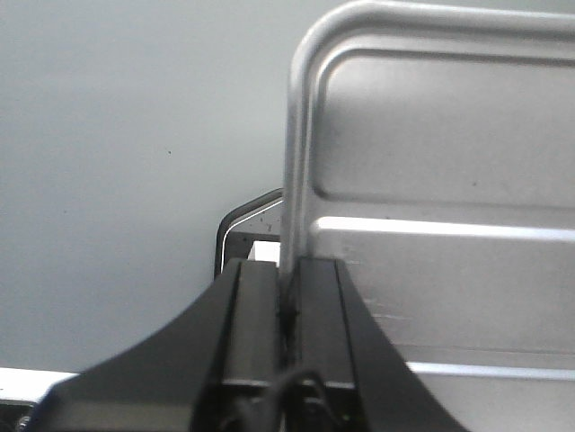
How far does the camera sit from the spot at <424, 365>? About 14.8 cm.
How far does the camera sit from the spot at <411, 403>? About 6.7 cm.
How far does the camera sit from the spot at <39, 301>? About 109.5 cm.
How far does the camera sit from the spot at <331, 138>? About 11.6 cm.
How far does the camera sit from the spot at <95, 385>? About 6.4 cm.
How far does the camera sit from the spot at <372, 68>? About 11.0 cm.
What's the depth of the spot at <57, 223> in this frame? About 100.1 cm.
